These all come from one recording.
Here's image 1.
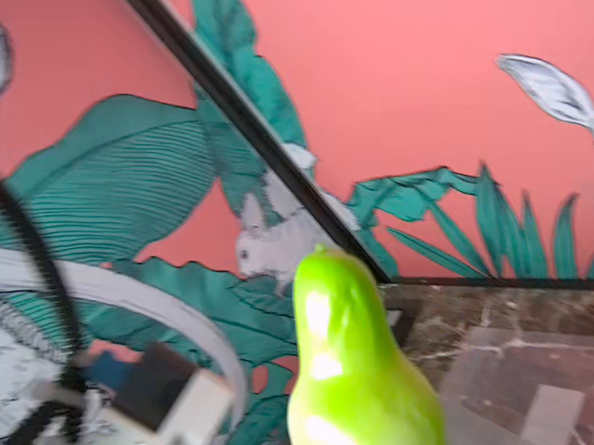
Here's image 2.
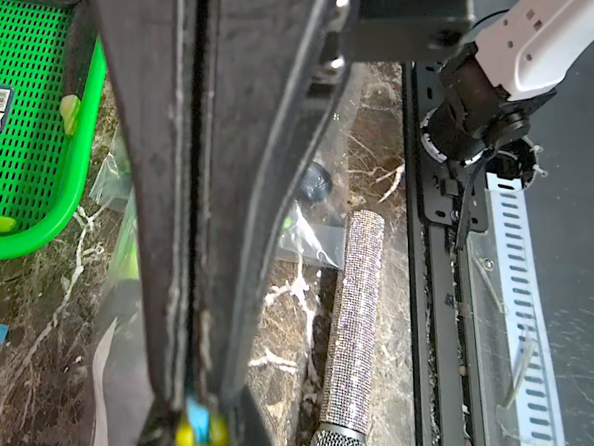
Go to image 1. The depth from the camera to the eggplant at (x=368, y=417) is 3 inches.
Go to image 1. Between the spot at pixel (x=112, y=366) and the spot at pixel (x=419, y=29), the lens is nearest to the spot at pixel (x=112, y=366).
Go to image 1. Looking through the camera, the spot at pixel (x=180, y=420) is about 8 inches away.
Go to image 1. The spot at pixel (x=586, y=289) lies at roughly 21 inches from the camera.
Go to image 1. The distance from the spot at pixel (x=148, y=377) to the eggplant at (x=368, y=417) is 7 inches.
